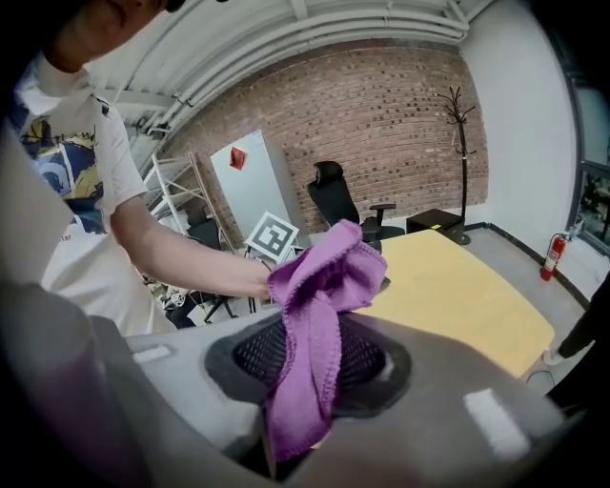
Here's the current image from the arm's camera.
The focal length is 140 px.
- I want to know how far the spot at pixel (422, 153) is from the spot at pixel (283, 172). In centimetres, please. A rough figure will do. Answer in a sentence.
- In the real scene, the spot at pixel (422, 153) and the spot at pixel (283, 172) are separated by 147 centimetres, point to point.
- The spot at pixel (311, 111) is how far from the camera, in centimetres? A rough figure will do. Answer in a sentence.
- The camera sees the spot at pixel (311, 111) at a depth of 116 centimetres.
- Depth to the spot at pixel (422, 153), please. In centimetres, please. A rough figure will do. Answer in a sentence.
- In this image, the depth of the spot at pixel (422, 153) is roughly 113 centimetres.
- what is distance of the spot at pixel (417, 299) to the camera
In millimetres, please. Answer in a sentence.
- Along the camera's viewing axis, the spot at pixel (417, 299) is 284 millimetres out.
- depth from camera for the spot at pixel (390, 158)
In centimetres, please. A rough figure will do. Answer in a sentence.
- The spot at pixel (390, 158) is at a depth of 124 centimetres.
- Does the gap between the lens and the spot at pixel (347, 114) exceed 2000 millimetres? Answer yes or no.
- No
